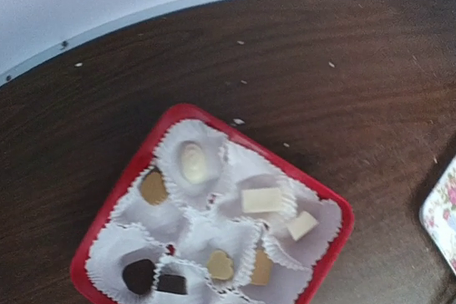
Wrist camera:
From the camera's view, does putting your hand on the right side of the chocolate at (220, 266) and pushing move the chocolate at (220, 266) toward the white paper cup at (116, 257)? Yes
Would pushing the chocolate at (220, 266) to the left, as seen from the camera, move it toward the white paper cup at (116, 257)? Yes
